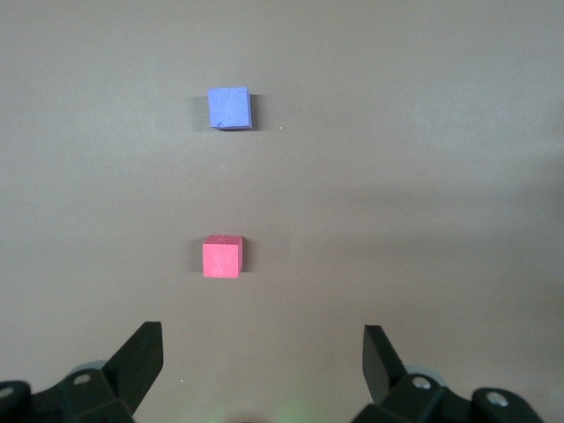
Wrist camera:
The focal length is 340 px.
* **the block @ (230, 103)_width (millimeters):** 64
